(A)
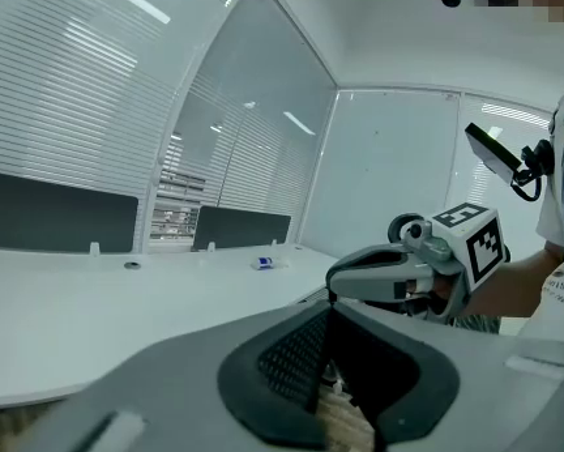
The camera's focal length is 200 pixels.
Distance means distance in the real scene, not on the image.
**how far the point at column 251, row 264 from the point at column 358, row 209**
roughly 92.5 centimetres

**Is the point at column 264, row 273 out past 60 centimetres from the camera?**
yes

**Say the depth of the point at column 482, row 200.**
roughly 88.7 centimetres

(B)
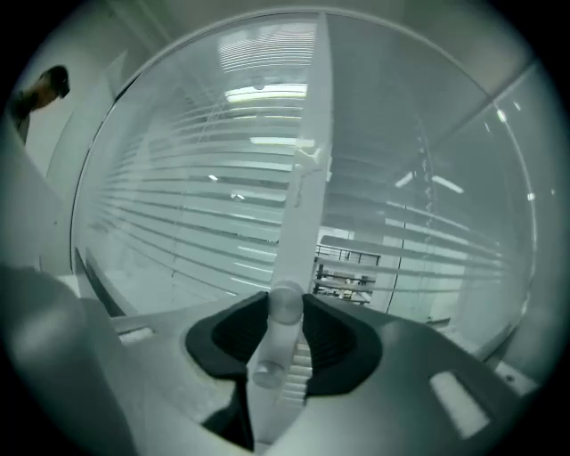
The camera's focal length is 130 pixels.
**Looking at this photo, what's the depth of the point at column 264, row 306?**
roughly 9.9 centimetres

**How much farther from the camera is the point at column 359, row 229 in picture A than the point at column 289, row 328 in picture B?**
134.6 centimetres

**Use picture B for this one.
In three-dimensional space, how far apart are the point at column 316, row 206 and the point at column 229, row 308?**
roughly 9.3 centimetres

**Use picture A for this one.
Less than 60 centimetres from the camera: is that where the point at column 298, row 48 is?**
no

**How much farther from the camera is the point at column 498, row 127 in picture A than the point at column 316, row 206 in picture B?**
66.6 centimetres

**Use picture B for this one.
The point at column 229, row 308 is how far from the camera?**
roughly 7.0 centimetres

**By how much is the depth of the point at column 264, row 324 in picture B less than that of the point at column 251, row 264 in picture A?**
93.9 centimetres

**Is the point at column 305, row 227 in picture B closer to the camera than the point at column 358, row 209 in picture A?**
yes

